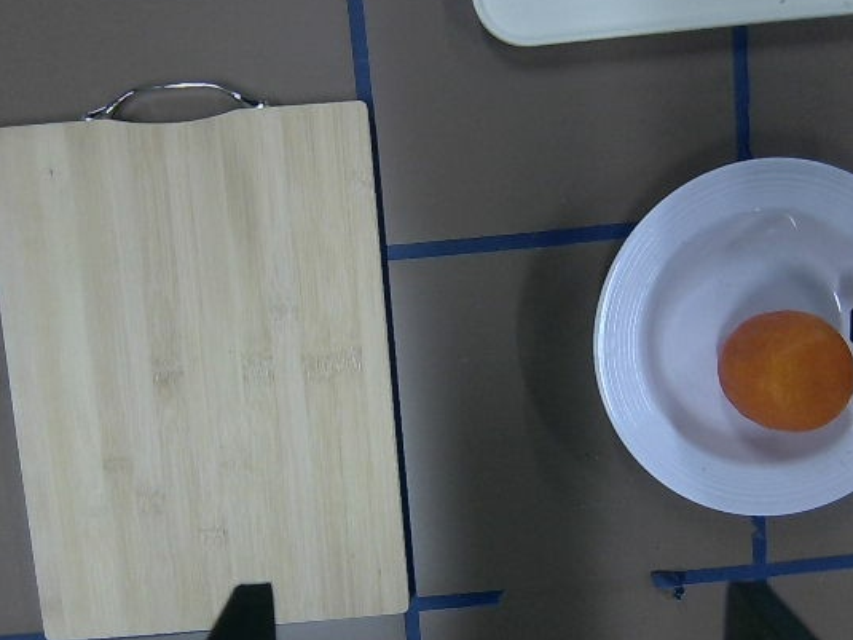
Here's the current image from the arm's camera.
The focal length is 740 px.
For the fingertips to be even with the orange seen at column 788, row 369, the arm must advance 26 centimeters.
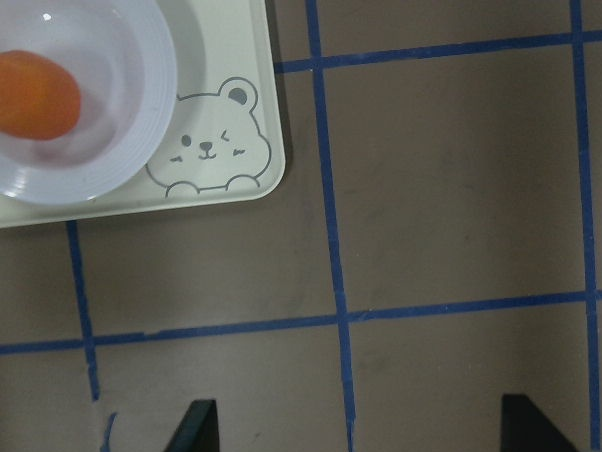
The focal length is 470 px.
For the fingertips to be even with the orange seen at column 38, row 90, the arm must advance 22 centimeters.
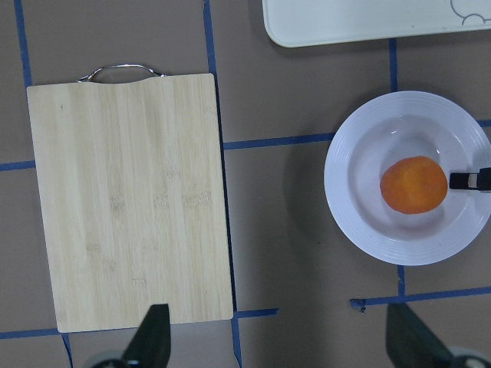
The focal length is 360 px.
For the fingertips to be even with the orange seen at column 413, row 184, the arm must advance 28 centimeters.
